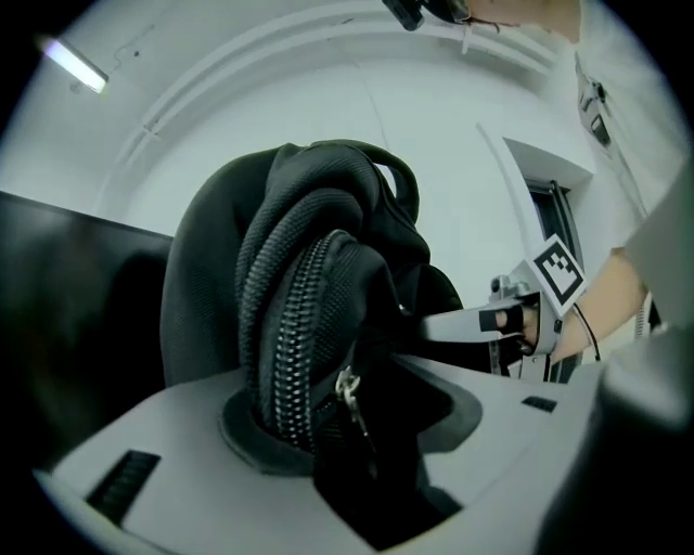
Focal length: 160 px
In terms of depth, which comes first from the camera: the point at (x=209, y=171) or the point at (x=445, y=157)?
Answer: point at (x=445, y=157)
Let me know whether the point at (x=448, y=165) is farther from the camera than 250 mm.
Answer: yes
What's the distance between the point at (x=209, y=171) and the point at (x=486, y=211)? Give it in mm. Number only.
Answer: 1429
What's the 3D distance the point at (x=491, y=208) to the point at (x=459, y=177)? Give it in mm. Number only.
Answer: 176
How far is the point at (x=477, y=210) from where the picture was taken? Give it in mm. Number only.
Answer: 494
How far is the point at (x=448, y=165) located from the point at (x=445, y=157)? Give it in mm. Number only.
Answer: 42
